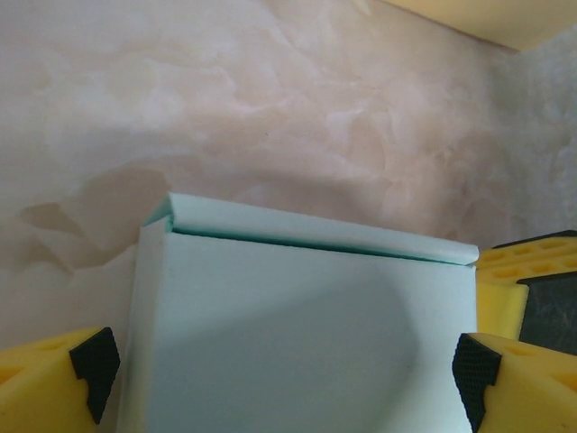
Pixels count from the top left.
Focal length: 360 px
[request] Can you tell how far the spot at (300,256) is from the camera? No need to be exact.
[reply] Estimated at 8 cm.
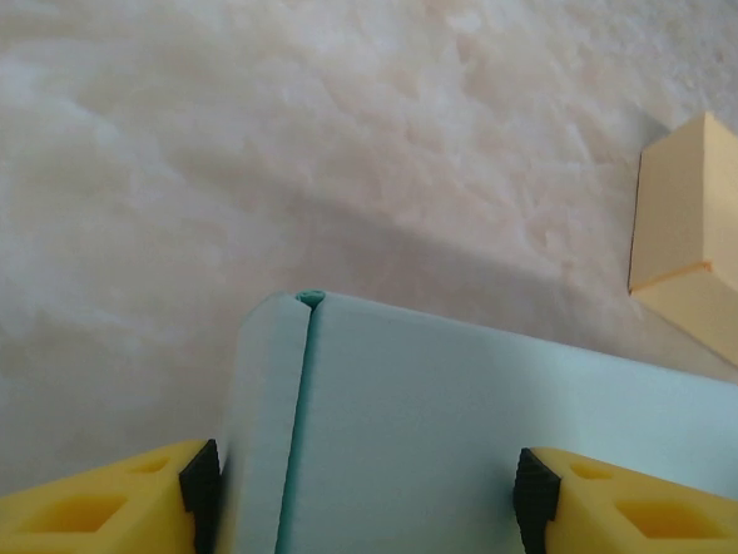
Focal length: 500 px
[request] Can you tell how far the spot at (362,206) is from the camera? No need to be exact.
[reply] Estimated at 20 cm.
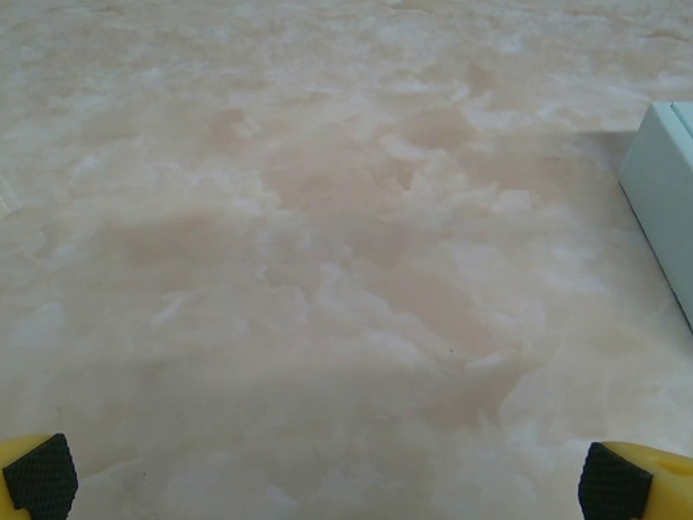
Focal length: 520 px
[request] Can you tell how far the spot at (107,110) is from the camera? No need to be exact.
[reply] Estimated at 28 cm.
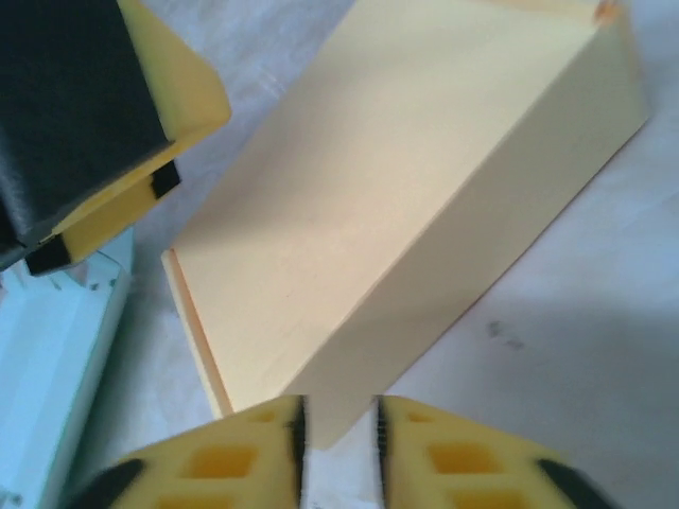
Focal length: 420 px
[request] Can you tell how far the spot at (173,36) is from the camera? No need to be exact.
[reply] Estimated at 11 cm.
